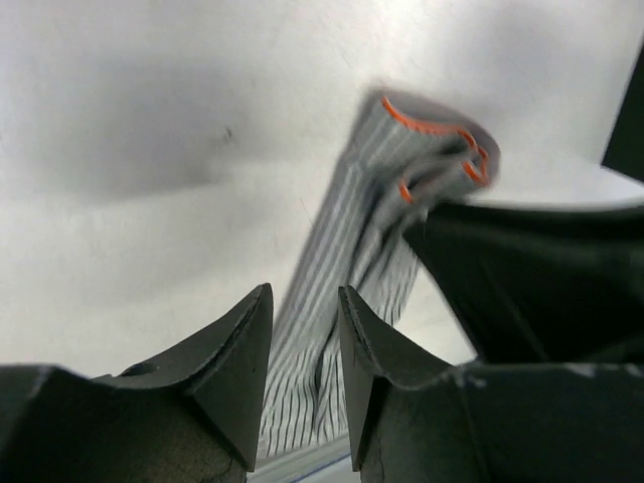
The side-to-side move that centers the gripper on the striped grey underwear at x=404, y=163 is 54 mm right.
The axial distance from the jaws to the striped grey underwear at x=404, y=163 is 109 mm.
